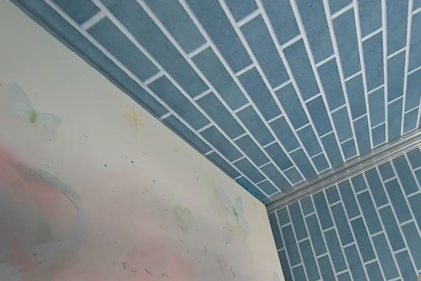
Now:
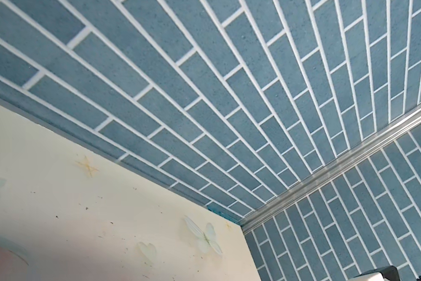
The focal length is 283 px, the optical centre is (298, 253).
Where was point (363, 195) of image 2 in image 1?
[394, 192]
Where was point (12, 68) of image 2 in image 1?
[74, 4]
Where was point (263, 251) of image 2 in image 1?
[284, 234]
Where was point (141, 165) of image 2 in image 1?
[182, 127]
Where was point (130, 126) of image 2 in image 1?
[179, 84]
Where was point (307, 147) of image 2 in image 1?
[346, 134]
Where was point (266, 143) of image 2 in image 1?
[307, 123]
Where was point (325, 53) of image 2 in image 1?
[387, 36]
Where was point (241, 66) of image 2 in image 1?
[301, 36]
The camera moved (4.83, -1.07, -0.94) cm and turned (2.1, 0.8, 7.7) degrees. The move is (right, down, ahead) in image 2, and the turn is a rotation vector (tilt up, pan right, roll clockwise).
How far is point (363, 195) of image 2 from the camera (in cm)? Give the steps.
In image 1: (394, 192)
Lens distortion: small, but non-square pixels can throw off triangulation
Estimated depth ≈ 80.3 cm
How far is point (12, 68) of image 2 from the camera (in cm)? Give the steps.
In image 1: (74, 4)
Lens distortion: small, but non-square pixels can throw off triangulation
Estimated depth ≈ 33.8 cm
